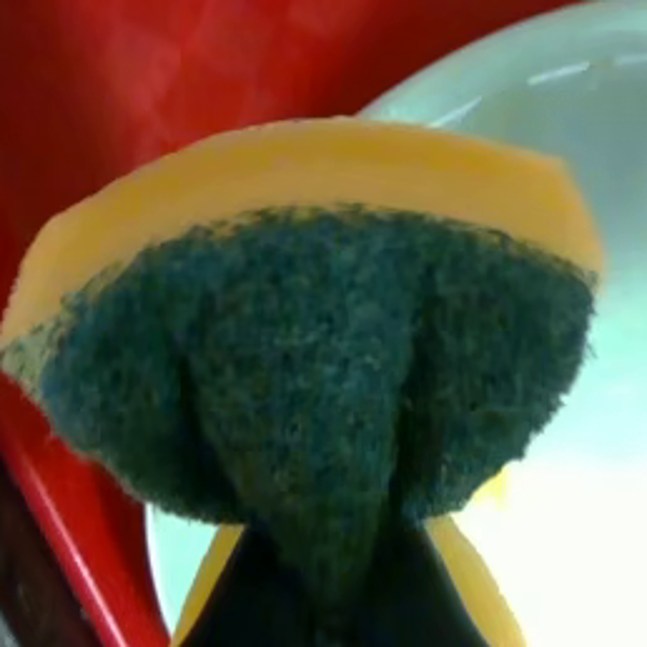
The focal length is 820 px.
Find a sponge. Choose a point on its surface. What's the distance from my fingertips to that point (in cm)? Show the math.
Where the fingertips would meet: at (335, 510), depth ~ 9.5 cm
Sponge: at (294, 337), depth ~ 6.6 cm
Ahead = object depth - fingertip depth = 6.6 - 9.5 = -2.9 cm
Right of the fingertips ~ -0.3 cm
Down from the fingertips ~ -2.4 cm
Total distance = sqrt(ahead**2 + right**2 + down**2) = sqrt((-2.9)**2 + (-0.3)**2 + (-2.4)**2) = 3.8 cm
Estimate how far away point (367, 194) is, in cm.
6.7
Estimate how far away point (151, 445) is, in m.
0.071
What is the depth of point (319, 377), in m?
0.067
